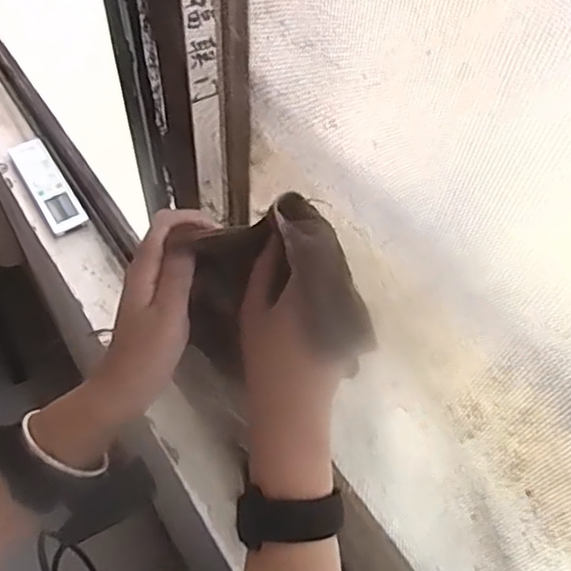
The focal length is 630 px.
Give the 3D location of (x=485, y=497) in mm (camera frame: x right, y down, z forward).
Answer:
(114, 121, 362)

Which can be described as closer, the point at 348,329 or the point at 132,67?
the point at 348,329

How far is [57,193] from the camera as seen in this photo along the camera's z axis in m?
0.884

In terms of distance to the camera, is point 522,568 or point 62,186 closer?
point 522,568

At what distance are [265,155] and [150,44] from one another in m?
0.112

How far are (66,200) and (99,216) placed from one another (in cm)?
5.6

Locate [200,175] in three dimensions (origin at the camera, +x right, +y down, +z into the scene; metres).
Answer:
(-0.060, -0.078, 0.451)

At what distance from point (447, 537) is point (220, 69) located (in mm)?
339

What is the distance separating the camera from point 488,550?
0.385 meters

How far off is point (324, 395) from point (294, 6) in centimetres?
21.5

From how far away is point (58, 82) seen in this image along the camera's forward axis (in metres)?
1.781

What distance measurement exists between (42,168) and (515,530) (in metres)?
0.802

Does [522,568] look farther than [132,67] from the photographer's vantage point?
No

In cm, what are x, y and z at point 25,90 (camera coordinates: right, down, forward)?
(-39.1, -29.3, 94.6)

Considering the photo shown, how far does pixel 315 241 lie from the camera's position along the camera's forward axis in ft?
1.167

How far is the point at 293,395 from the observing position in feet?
1.246

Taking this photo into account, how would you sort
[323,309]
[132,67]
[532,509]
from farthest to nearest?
[132,67] > [323,309] > [532,509]

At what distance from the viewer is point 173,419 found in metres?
0.719

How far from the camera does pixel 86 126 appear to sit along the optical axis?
1897 mm

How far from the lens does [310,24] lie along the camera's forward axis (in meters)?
0.280

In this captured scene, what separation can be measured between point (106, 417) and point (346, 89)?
24.9cm

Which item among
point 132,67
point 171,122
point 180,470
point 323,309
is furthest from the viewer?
point 180,470

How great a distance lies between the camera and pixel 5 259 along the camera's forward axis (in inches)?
56.23
